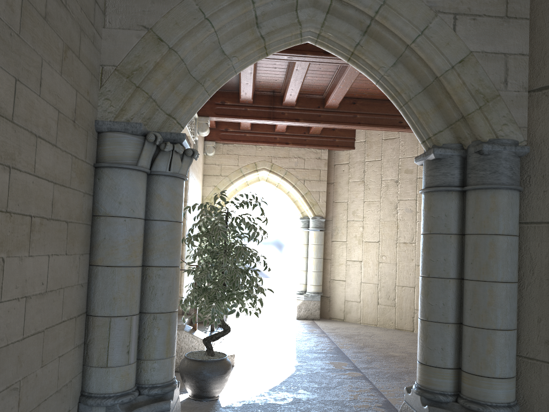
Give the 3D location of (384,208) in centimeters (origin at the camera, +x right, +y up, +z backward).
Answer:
(178, 31, -769)

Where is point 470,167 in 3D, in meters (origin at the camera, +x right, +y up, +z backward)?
(1.01, 0.31, -2.44)

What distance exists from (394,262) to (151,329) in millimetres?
5737

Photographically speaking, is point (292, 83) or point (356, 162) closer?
point (292, 83)

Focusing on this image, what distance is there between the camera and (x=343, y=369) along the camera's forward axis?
15.5ft

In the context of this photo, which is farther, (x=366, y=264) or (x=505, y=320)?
(x=366, y=264)

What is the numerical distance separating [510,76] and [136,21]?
1.88m

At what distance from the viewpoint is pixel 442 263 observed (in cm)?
249

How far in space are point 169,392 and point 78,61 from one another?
5.29 ft

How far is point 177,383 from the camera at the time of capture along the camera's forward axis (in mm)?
2482

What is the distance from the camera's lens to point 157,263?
93.7 inches

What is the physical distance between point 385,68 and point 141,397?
209 cm

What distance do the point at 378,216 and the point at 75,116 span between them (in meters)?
6.32

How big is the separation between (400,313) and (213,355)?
14.6 ft

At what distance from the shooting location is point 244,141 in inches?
315

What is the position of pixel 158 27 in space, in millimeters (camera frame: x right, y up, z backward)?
(-558, 968, -2293)

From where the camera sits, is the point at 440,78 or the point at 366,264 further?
the point at 366,264

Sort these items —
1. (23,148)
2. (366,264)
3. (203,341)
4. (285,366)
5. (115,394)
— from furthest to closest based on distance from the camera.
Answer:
1. (366,264)
2. (285,366)
3. (203,341)
4. (115,394)
5. (23,148)

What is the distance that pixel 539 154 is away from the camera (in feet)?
7.89

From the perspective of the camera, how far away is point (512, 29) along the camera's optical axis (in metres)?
2.42

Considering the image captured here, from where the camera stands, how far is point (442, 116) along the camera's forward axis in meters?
2.53

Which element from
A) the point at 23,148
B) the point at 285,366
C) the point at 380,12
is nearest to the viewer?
the point at 23,148

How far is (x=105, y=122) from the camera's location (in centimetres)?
223
